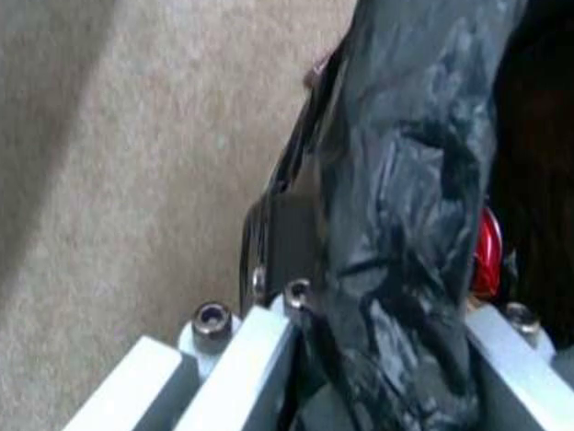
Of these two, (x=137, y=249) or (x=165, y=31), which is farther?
(x=165, y=31)

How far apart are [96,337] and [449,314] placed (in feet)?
1.348

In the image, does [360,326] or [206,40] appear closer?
[360,326]

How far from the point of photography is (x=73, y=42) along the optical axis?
1.590ft

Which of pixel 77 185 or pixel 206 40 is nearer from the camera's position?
pixel 77 185

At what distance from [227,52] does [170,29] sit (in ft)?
0.227

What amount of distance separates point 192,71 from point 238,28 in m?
0.076

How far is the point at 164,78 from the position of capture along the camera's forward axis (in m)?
0.503

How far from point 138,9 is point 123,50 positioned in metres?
0.045

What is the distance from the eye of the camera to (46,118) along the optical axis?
45.8cm

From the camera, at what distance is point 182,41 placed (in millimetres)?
520

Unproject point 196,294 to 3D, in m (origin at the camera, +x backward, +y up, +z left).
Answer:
(-0.456, -0.059, 0.092)

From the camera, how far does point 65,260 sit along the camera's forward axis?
43.1 cm

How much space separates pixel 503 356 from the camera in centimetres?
8.0

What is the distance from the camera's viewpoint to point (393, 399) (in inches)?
2.83

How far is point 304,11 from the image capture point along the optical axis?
57.8 centimetres

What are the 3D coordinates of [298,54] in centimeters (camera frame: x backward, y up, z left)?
(-55.9, 15.2, -1.4)
